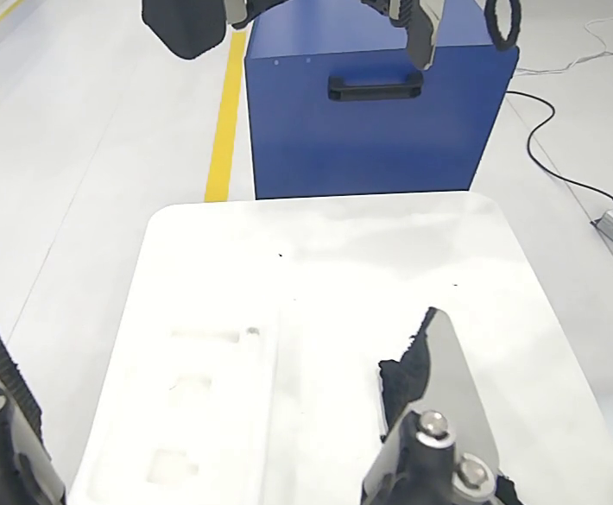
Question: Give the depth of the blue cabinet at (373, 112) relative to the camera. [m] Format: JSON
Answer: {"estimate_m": 0.75}

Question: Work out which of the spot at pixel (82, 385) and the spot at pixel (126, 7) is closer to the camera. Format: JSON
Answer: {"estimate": "spot at pixel (82, 385)"}

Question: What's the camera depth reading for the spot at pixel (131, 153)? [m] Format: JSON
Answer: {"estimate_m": 1.96}

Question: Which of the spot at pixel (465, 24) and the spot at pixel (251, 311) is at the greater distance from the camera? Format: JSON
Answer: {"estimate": "spot at pixel (465, 24)"}

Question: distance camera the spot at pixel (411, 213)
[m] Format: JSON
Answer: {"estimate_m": 0.75}

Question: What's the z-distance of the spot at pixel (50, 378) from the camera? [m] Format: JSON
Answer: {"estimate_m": 1.12}

